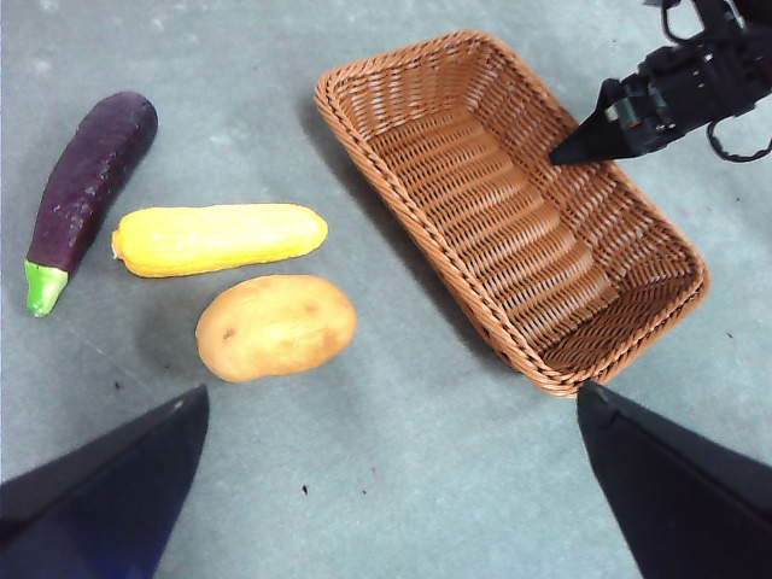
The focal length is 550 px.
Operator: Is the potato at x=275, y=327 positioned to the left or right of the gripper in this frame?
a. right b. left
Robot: b. left
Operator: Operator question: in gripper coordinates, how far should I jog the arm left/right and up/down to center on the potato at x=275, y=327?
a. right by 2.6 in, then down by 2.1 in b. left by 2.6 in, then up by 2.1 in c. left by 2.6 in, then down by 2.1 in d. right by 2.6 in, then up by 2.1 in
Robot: c. left by 2.6 in, then down by 2.1 in
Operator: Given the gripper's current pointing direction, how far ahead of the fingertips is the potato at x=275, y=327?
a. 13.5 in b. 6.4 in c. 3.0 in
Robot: b. 6.4 in
